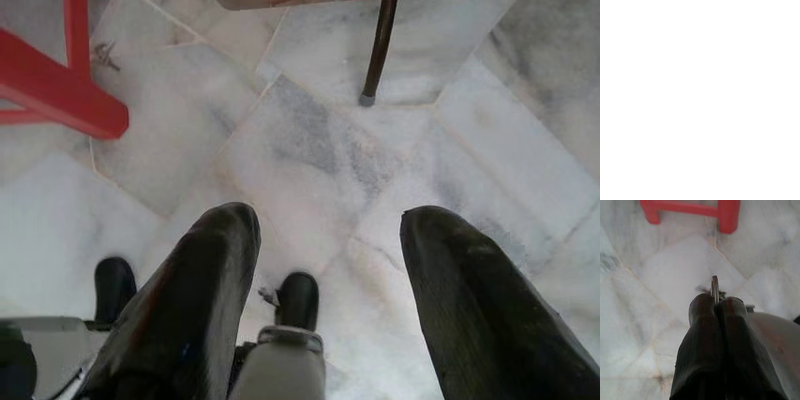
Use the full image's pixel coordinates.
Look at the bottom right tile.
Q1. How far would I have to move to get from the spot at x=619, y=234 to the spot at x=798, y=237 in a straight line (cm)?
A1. Just about 67.1 centimetres.

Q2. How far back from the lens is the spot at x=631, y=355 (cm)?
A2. Maybe 66.3 centimetres.

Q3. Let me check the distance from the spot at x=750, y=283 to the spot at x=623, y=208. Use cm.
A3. Close to 55.8 centimetres.

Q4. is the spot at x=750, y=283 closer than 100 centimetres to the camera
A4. yep

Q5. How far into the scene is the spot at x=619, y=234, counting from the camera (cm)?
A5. Depth: 64.5 centimetres.

